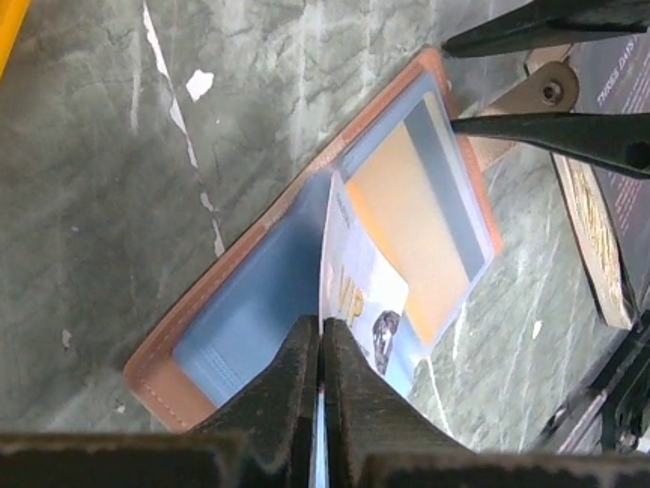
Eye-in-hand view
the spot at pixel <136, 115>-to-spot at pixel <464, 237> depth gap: 10.3 centimetres.
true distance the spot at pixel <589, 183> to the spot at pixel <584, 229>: 3.8 centimetres.
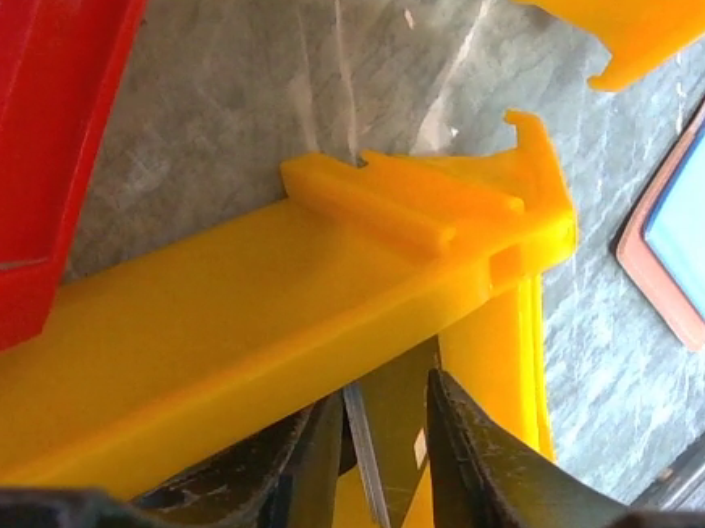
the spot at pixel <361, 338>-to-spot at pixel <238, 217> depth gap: 5.0 centimetres.
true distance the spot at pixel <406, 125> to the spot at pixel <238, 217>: 5.4 centimetres.
